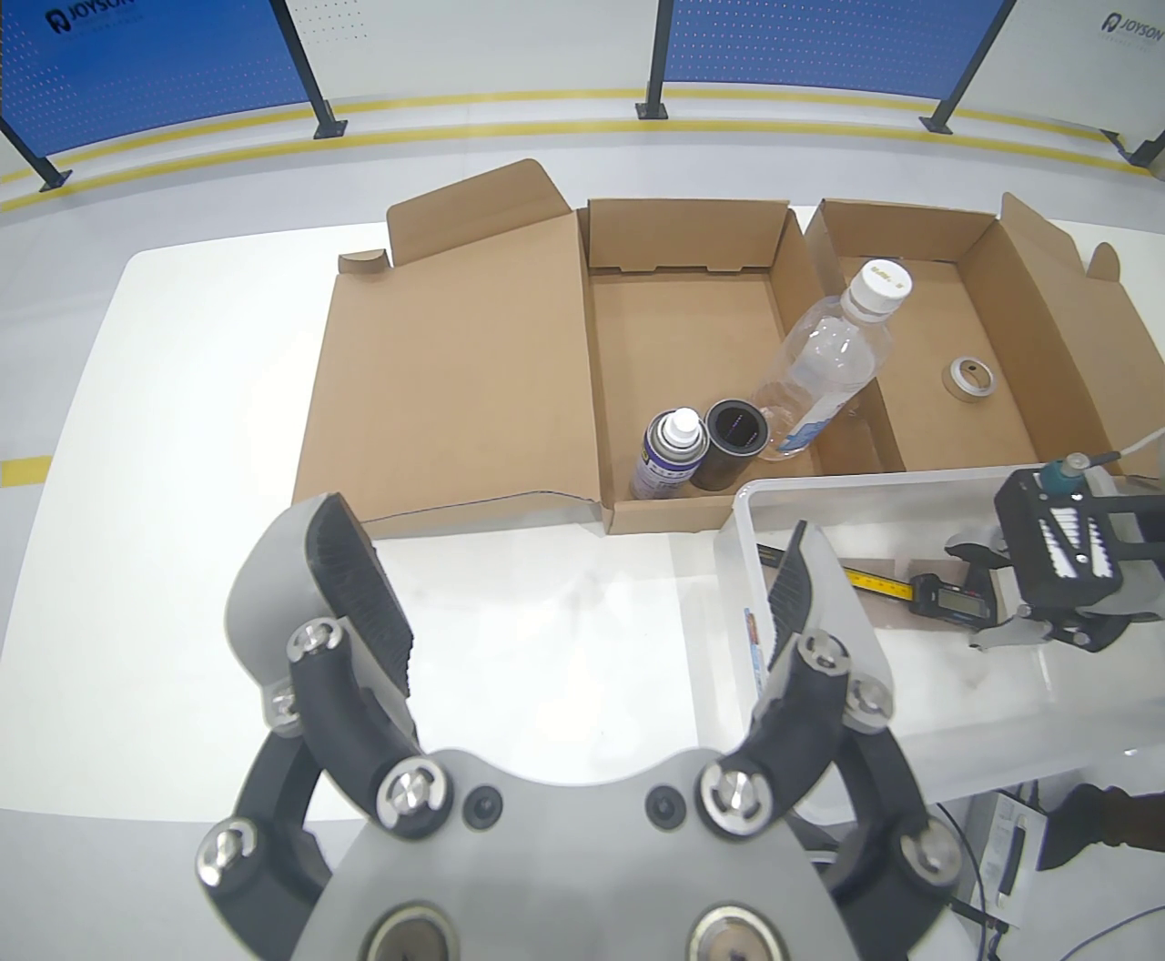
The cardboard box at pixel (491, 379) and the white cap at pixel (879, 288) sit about 28.0 centimeters from each other.
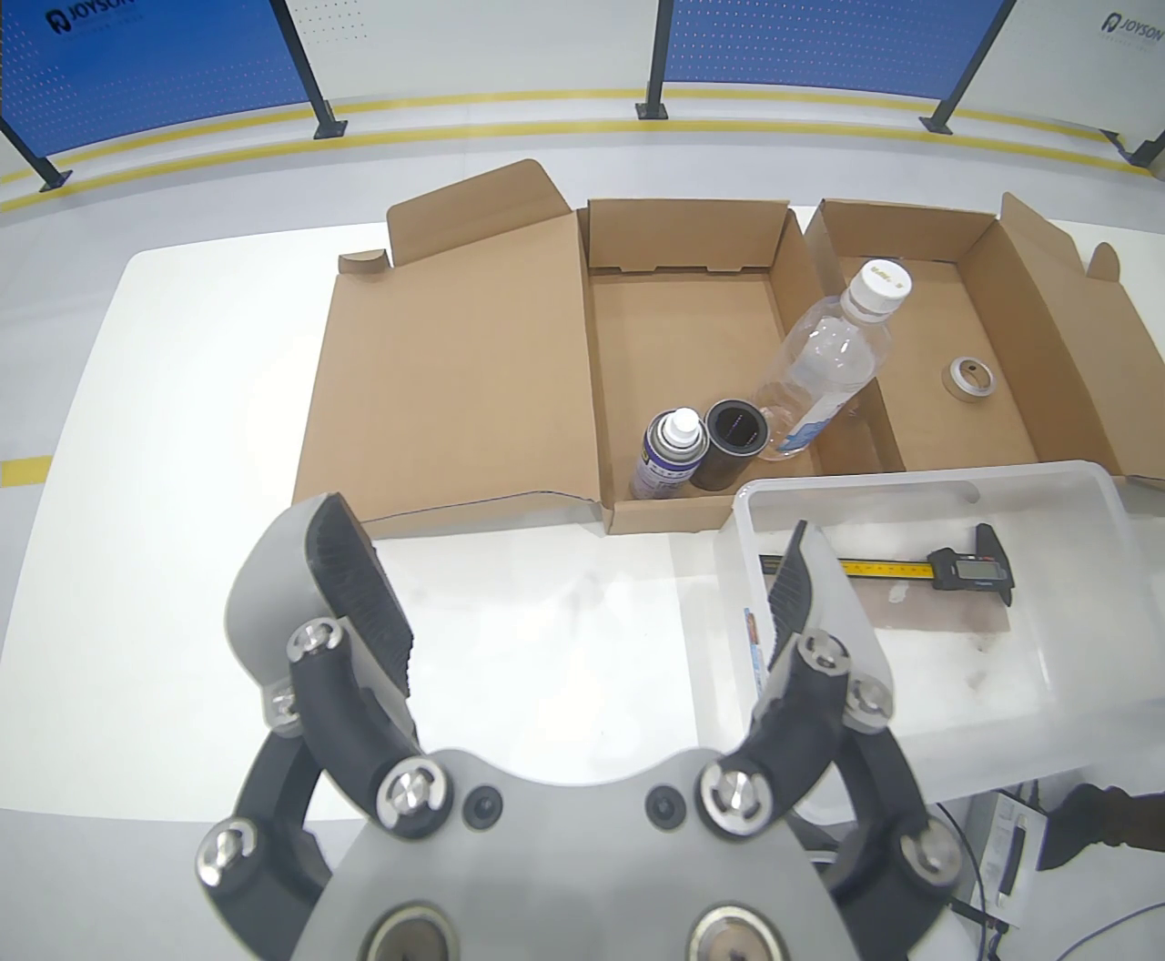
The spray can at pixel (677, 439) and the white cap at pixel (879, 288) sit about 14.0 centimeters from each other.
